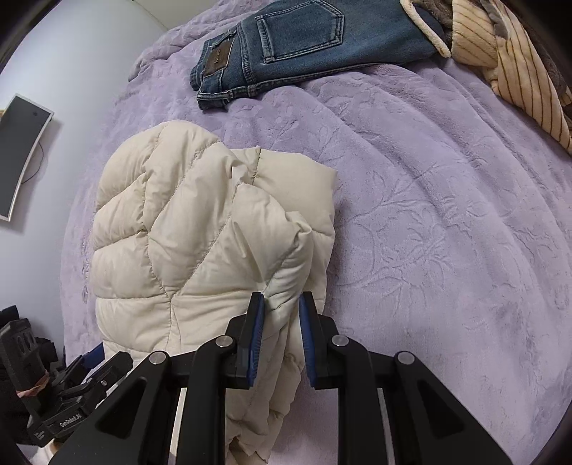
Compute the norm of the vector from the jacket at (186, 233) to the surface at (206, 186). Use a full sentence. The estimated distance from the surface at (206, 186) to the jacket at (186, 233) is 3.0cm.
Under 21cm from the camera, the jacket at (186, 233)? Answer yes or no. Yes.
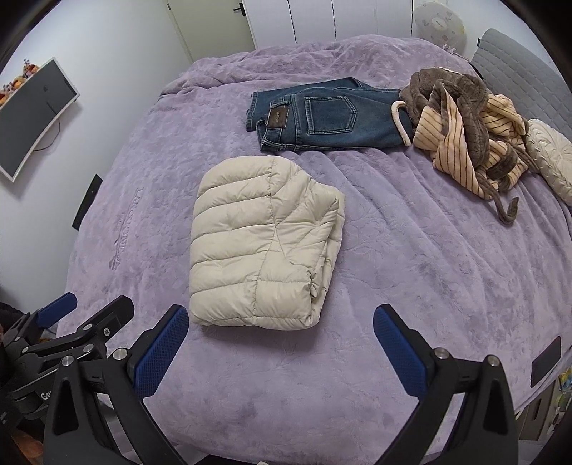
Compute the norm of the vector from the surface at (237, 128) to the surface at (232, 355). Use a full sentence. The estimated distance from the surface at (232, 355) to the surface at (237, 128) is 61.8cm.
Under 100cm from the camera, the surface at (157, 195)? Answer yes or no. Yes.
